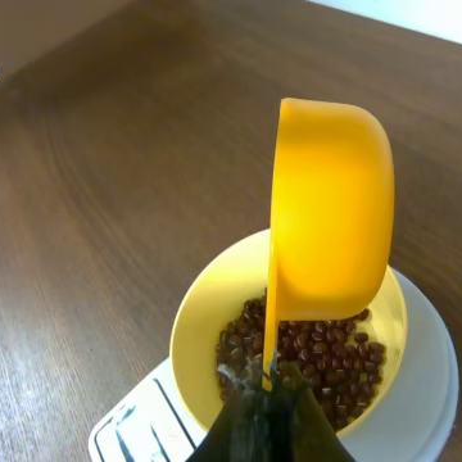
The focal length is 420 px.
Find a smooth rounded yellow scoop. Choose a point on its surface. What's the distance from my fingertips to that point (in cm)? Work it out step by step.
Where the fingertips would meet: pixel (276, 383), depth: about 9.5 cm
Smooth rounded yellow scoop: pixel (334, 184), depth: about 9.5 cm
Ahead = object depth - fingertip depth = 9.5 - 9.5 = 0.0 cm
Right of the fingertips: about 1.3 cm
Down from the fingertips: about -4.5 cm
Total distance = sqrt(ahead^2 + right^2 + down^2) = sqrt(0.0^2 + 1.3^2 + (-4.5)^2) = 4.7 cm
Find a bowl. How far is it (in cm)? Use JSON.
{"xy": [231, 281], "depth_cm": 24.9}
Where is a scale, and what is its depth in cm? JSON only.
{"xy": [148, 430], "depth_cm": 25.9}
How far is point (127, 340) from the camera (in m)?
0.328
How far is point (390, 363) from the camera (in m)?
0.216
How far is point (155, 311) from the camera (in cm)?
33.8
